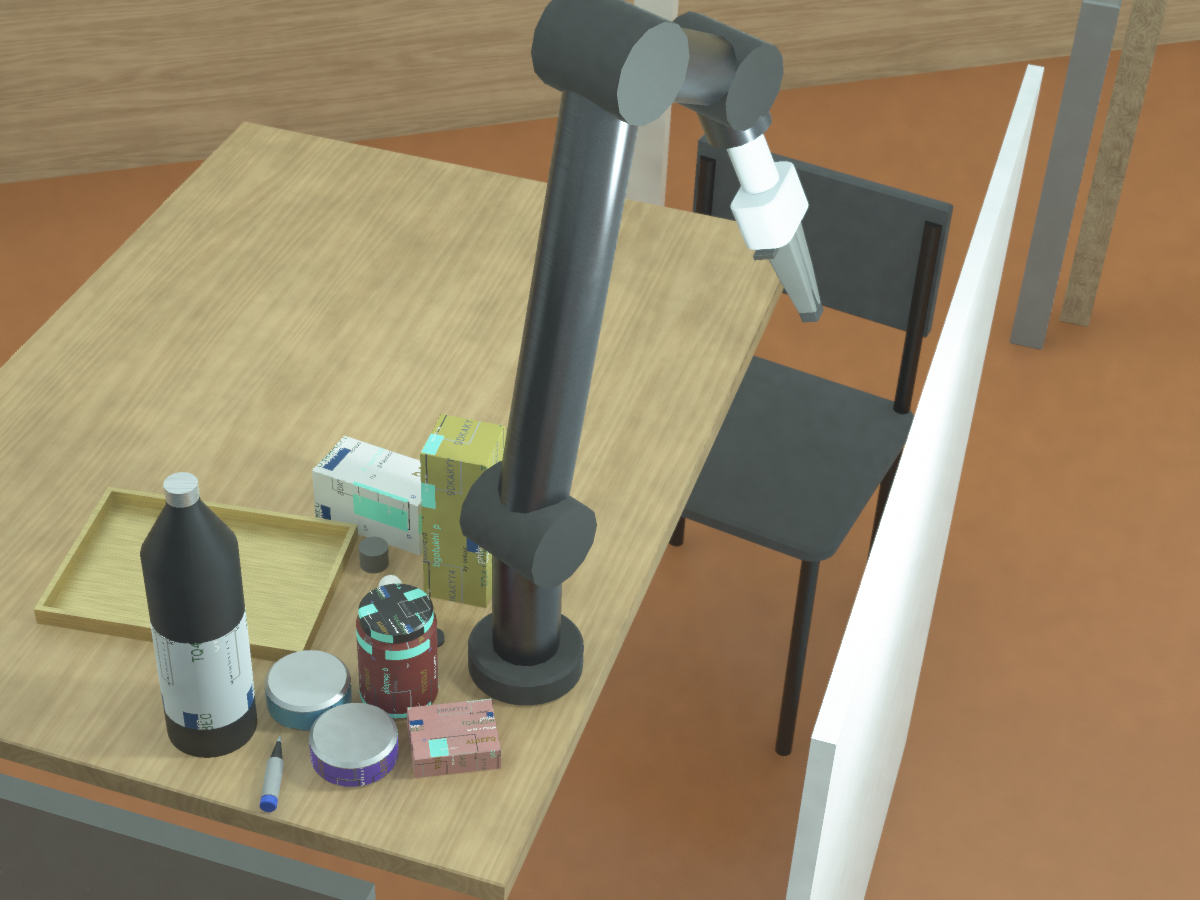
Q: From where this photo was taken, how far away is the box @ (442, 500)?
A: 1.93 m.
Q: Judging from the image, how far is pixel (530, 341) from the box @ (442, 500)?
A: 0.29 m.
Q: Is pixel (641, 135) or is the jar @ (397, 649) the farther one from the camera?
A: Pixel (641, 135).
